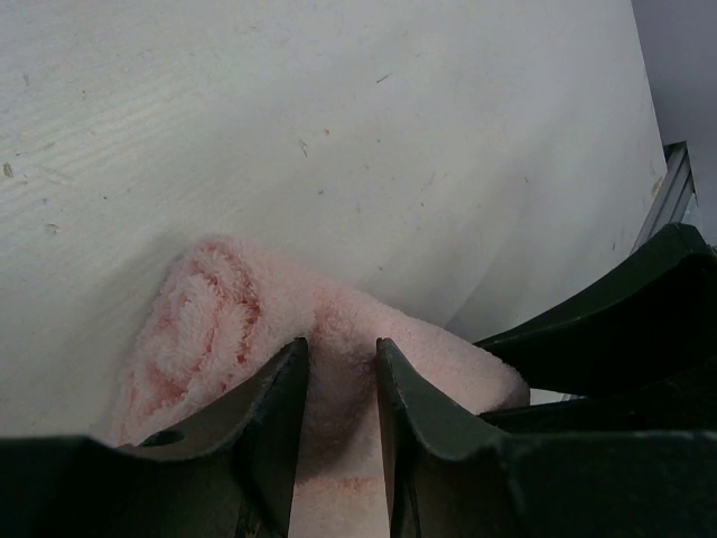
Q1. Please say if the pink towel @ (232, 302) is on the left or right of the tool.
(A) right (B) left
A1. (B) left

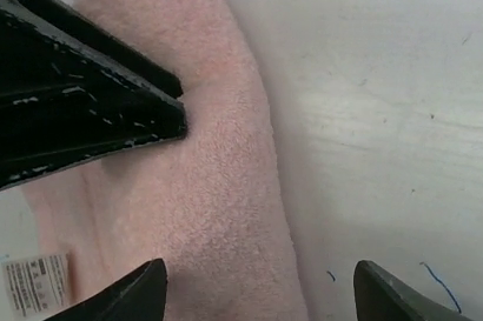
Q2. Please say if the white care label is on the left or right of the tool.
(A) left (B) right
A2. (A) left

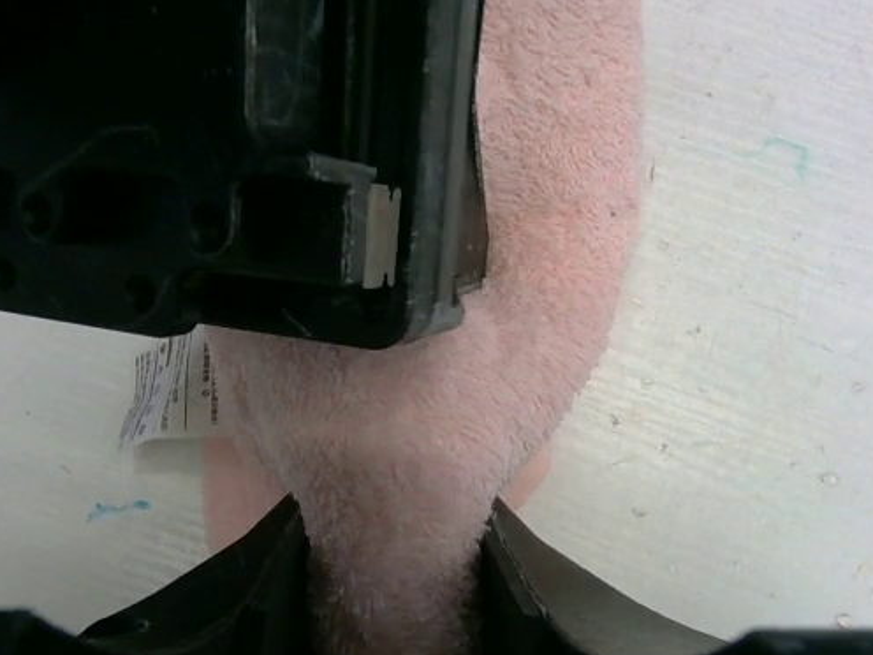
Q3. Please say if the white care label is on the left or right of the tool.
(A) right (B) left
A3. (B) left

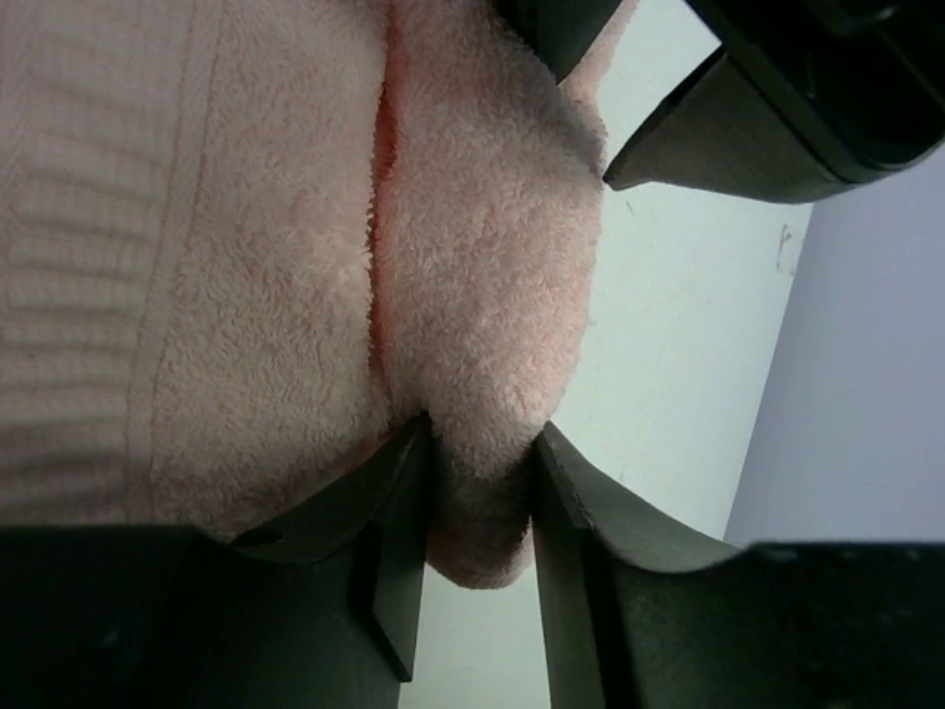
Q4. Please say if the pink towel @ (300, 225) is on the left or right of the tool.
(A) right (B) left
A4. (B) left

